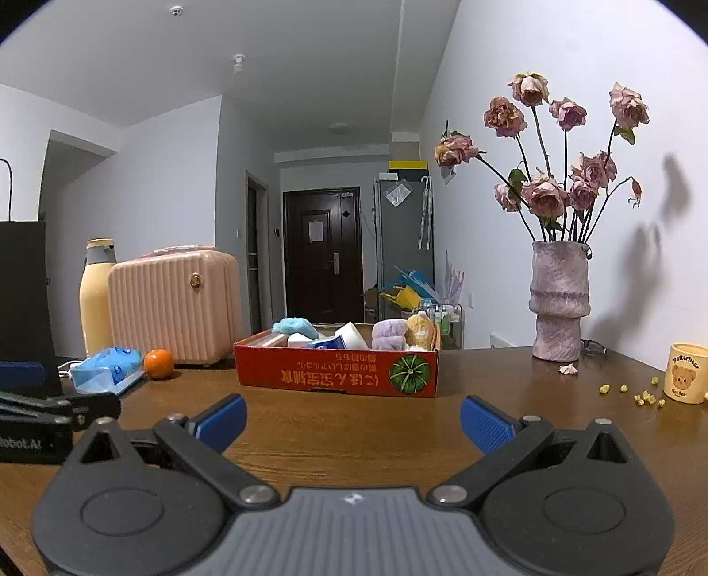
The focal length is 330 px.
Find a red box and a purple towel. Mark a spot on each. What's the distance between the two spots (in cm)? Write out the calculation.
Red box: at (336, 372), depth ≈ 48.9 cm
Purple towel: at (390, 333), depth ≈ 50.5 cm
Offset in the image plane ≈ 9.9 cm
Depth offset = 50.5 - 48.9 = 1.6 cm
Total distance = √(offset in the image plane² + depth offset²) = √(9.9² + 1.6²) = 10.0 cm
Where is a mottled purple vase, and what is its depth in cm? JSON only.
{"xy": [560, 297], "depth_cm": 55.0}
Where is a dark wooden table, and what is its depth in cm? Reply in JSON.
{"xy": [354, 426], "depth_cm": 39.3}
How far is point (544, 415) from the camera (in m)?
0.37
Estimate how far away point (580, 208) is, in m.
0.48
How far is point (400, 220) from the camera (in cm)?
310.7
